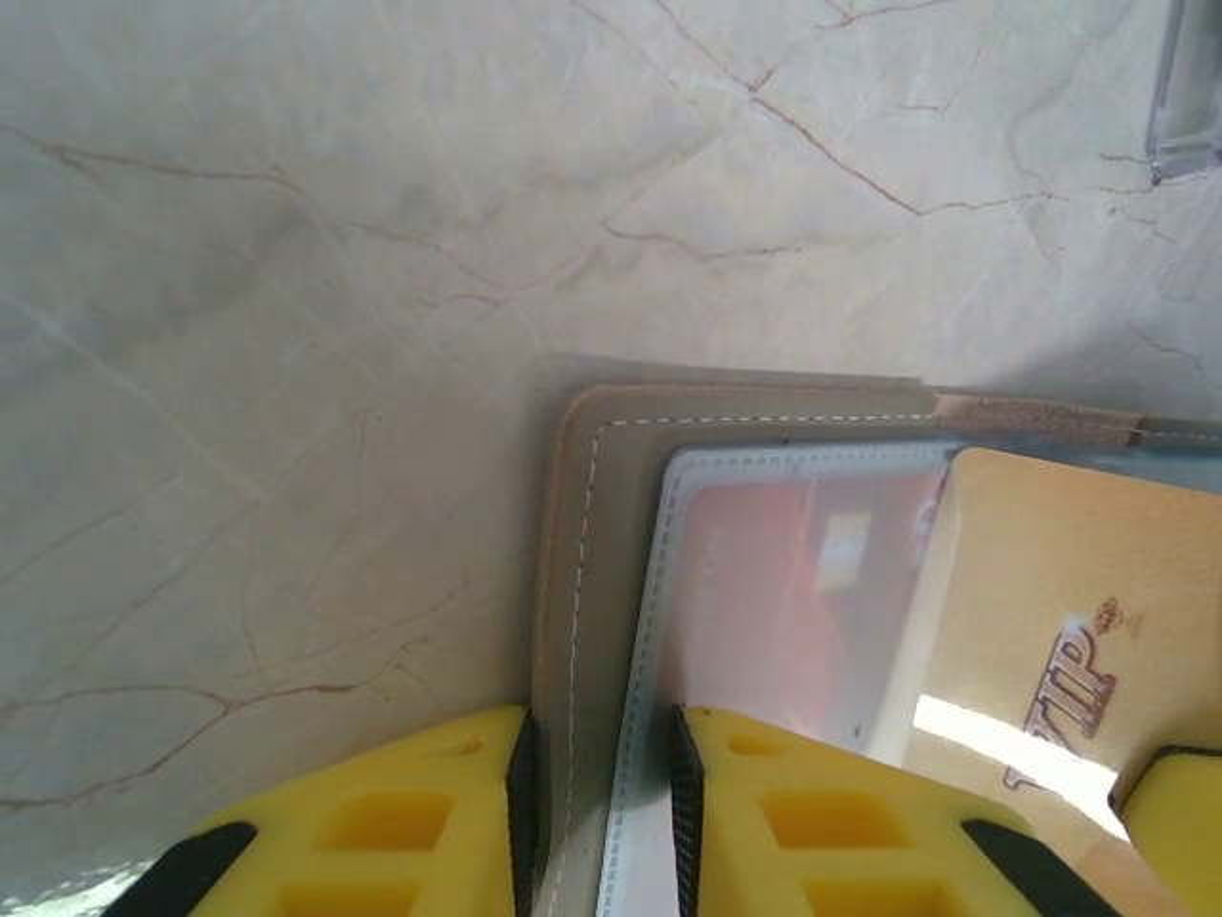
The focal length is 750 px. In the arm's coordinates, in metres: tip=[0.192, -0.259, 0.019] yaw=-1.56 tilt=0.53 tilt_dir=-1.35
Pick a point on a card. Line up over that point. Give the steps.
Card: pixel (1060, 650)
Where the gripper would land: (603, 741)
Error right in the image ≈ 0.065 m
Error up in the image ≈ 0.002 m
Image right, in the arm's axes = (cos(yaw), sin(yaw)) = (cos(-1.56), sin(-1.56)) = (0.011, -1.000)
Image up, in the arm's axes = (-sin(yaw), cos(yaw)) = (1.000, 0.011)
Move = error right × image right + error up × image up = 0.065 × (0.011, -1.000) + 0.002 × (1.000, 0.011) = (0.003, -0.065) m
Target = tip + move = (0.192, -0.259) + (0.003, -0.065) = (0.195, -0.324) m
Distance to move = √(0.003² + (-0.065)²) = 0.065 m
Lined up to begin with (within 0.02 m)? 0.065 ≥ 0.02, so no
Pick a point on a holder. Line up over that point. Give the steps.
Holder: pixel (571, 574)
Where the gripper would land: (603, 741)
Error right in the image ≈ -0.003 m
Error up in the image ≈ 0.024 m
Image right, in the arm's axes = (cos(yaw), sin(yaw)) = (cos(-1.56), sin(-1.56)) = (0.011, -1.000)
Image up, in the arm's axes = (-sin(yaw), cos(yaw)) = (1.000, 0.011)
Move = error right × image right + error up × image up = -0.003 × (0.011, -1.000) + 0.024 × (1.000, 0.011) = (0.024, 0.003) m
Target = tip + move = (0.192, -0.259) + (0.024, 0.003) = (0.216, -0.256) m
Distance to move = √(0.024² + 0.003²) = 0.024 m
Lined up to begin with (within 0.02 m)? 0.024 ≥ 0.02, so no
